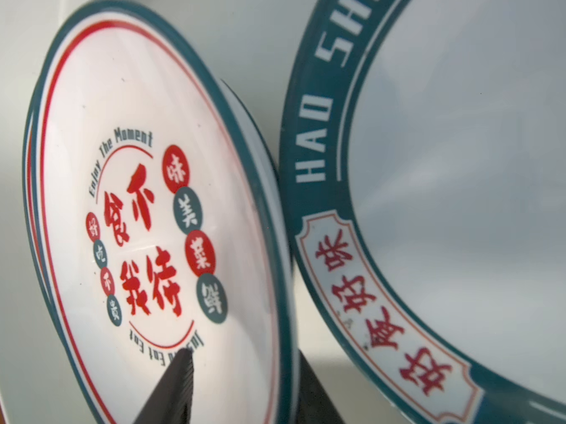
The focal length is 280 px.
Question: How far does the camera sit from the surface at x=343, y=289?
A: 0.051 meters
B: 0.033 meters
C: 0.077 meters
D: 0.116 meters
Answer: D: 0.116 meters

Question: Can you estimate how far the surface at x=98, y=331 is from the surface at x=498, y=258?
A: 0.111 meters
B: 0.033 meters
C: 0.061 meters
D: 0.204 meters
Answer: D: 0.204 meters

Question: How far are the surface at x=374, y=78 and the surface at x=78, y=292 from each other?
A: 0.299 meters
B: 0.201 meters
Answer: B: 0.201 meters

Question: The surface at x=98, y=331 is how far from the camera?
A: 0.236 meters
B: 0.166 meters
C: 0.117 meters
D: 0.335 meters
Answer: B: 0.166 meters

Question: Which is the closer of the two, the surface at x=78, y=292 or the surface at x=462, y=323?
A: the surface at x=78, y=292
B: the surface at x=462, y=323
Answer: B: the surface at x=462, y=323

Question: What's the depth of the surface at x=0, y=395 in this frame?
A: 0.387 meters
B: 0.178 meters
C: 0.843 meters
Answer: B: 0.178 meters

